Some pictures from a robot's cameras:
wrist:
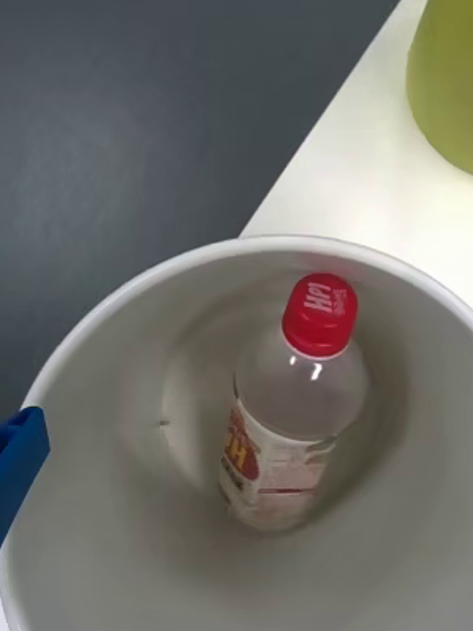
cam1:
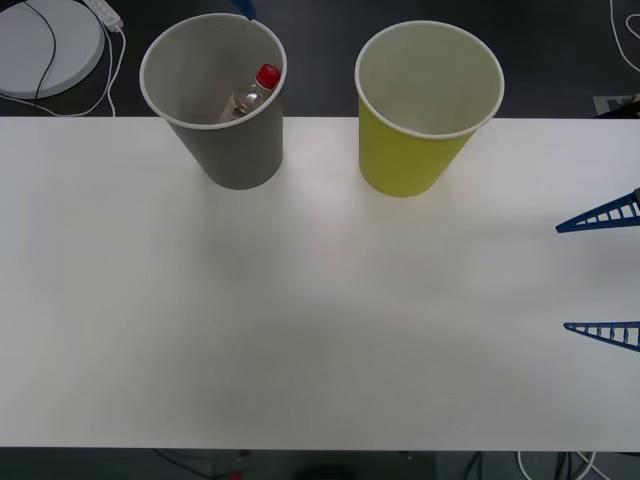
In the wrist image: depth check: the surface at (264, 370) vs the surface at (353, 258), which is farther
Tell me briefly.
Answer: Probably the surface at (264, 370).
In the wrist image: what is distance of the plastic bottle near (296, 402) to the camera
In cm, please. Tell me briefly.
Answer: Depth: 31.1 centimeters.
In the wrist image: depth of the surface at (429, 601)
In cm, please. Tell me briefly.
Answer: It's roughly 29.1 centimeters from the lens.
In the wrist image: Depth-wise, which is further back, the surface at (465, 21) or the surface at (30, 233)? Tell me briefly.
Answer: Looks like the surface at (30, 233).
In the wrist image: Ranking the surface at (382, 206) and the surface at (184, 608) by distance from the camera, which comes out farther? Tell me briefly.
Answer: The surface at (382, 206).
